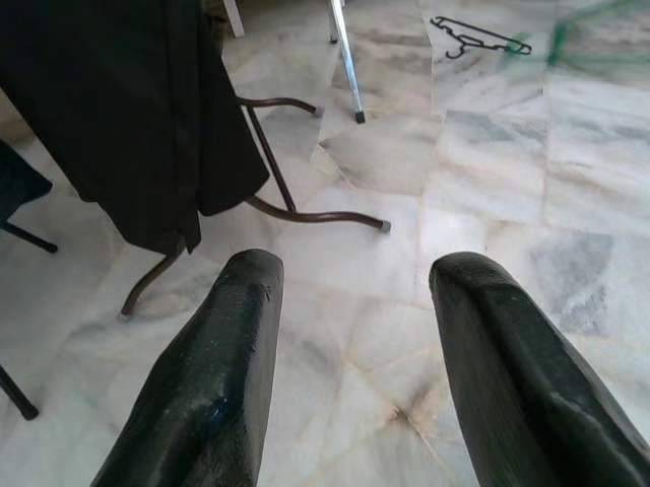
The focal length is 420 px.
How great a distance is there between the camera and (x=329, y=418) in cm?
73.7

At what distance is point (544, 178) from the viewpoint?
97.0 centimetres

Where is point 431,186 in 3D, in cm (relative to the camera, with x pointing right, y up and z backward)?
(24.5, 13.7, -100.1)

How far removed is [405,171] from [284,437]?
0.67 meters

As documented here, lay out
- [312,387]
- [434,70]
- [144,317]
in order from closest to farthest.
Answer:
1. [312,387]
2. [144,317]
3. [434,70]

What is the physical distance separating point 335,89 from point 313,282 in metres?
0.68

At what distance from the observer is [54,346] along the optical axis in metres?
0.89

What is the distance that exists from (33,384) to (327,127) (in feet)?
3.06

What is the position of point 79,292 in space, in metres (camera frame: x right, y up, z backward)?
(-0.587, -0.117, -0.957)

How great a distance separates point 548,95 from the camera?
112.3 cm

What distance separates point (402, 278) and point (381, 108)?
0.57 m

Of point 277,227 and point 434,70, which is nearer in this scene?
point 277,227

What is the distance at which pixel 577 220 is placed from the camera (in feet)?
2.94

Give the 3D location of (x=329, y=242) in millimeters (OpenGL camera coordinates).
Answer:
(-2, -1, -945)

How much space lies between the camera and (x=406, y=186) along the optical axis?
3.318ft

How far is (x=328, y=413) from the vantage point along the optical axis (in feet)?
2.44

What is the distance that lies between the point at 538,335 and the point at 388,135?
1.11 meters

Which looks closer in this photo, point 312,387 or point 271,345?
point 271,345

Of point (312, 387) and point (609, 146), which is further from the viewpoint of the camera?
point (609, 146)

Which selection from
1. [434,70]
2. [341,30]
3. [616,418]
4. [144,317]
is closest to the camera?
[616,418]

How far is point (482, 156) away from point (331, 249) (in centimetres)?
45.5

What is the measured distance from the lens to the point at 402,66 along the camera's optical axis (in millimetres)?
1290

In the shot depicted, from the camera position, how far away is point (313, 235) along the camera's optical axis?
0.96 m
